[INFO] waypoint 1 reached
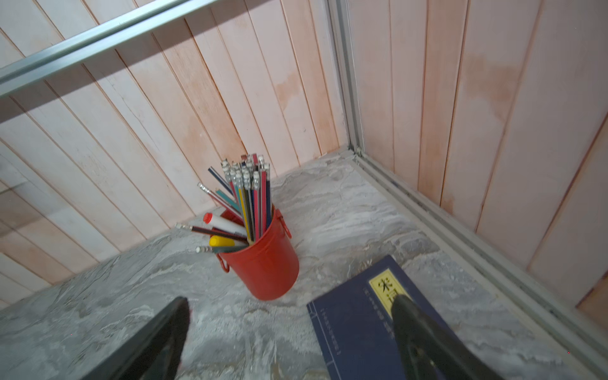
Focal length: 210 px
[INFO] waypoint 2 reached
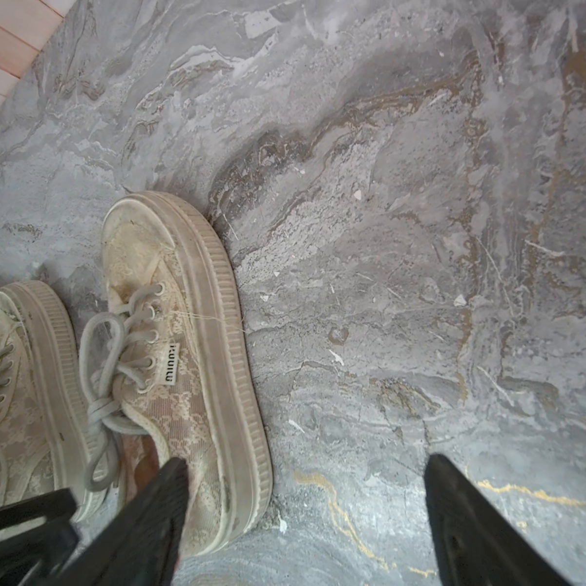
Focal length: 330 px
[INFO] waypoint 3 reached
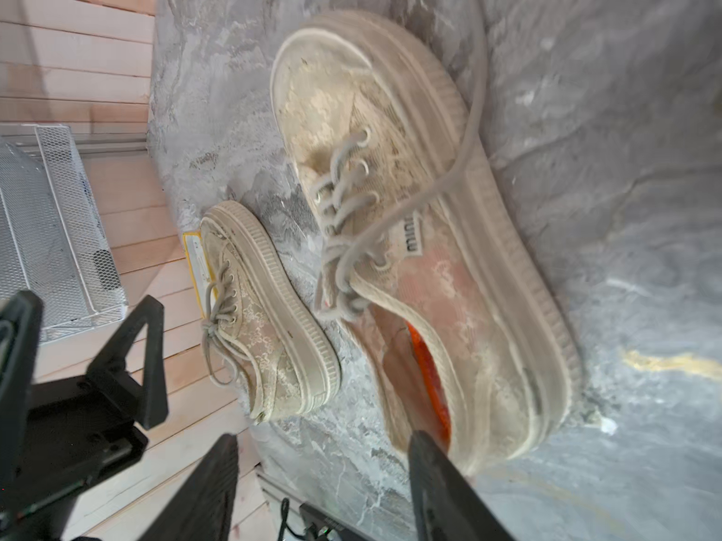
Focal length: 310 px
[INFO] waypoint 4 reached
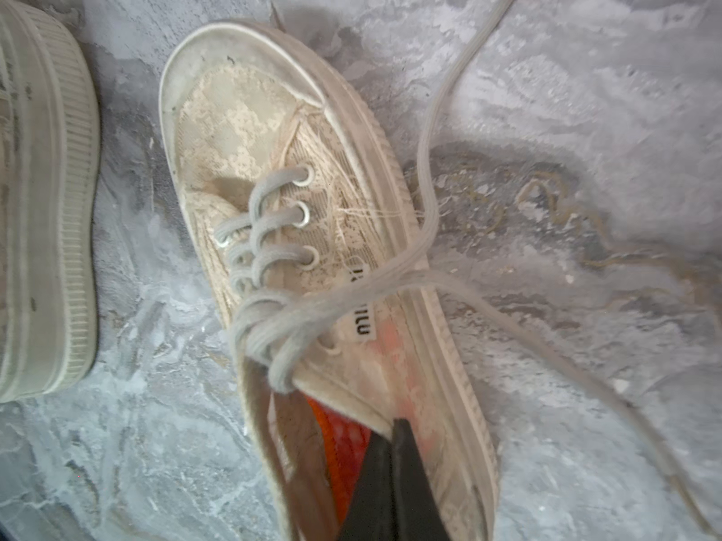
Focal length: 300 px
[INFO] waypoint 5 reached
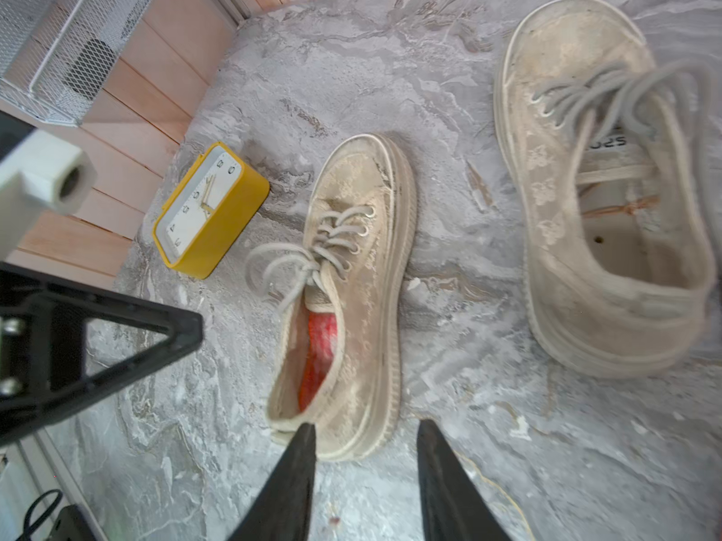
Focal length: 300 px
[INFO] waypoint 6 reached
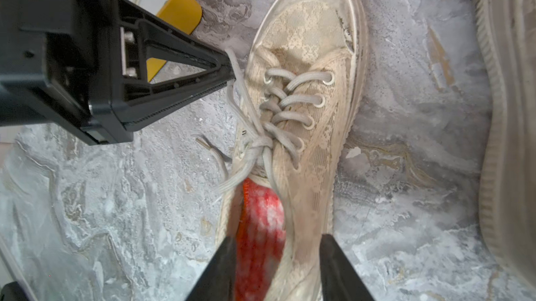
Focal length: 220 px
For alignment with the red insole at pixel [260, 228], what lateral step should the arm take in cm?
1.3 cm left.
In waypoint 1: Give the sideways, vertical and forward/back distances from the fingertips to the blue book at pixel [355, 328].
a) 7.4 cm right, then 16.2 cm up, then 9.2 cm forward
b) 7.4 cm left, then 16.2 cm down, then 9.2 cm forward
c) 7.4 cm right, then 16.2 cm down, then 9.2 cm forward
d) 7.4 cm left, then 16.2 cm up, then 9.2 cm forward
c
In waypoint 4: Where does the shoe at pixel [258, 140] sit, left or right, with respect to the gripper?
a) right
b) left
b
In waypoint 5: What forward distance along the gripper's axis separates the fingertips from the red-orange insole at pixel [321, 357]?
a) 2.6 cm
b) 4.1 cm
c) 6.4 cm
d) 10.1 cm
d
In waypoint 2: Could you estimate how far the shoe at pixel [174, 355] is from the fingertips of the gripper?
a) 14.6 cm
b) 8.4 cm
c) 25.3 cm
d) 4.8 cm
a
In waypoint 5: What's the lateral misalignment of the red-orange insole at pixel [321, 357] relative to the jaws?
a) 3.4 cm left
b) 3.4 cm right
a
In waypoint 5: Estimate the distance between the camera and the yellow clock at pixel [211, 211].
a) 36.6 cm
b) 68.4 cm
a
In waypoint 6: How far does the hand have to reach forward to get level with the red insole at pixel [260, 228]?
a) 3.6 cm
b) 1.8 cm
a
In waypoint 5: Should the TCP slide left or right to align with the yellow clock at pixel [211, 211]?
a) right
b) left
b
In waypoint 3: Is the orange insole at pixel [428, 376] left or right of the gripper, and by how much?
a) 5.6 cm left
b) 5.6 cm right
b
